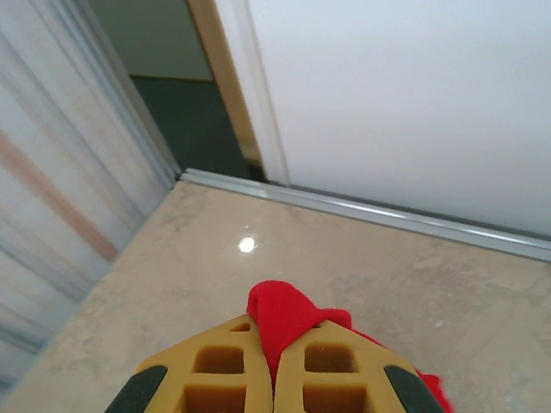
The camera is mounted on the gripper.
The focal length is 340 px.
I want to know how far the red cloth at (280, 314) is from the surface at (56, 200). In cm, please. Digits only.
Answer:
71.3
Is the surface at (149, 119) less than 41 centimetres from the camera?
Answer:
Nope
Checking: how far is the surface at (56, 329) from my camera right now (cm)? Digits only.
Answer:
70.4
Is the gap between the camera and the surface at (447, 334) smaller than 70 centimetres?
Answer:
Yep
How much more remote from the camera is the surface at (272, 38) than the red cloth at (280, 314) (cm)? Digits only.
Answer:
49.1
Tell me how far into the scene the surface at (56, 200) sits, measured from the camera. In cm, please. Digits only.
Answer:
65.2
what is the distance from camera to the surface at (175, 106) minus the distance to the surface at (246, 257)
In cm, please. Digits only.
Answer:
204.2
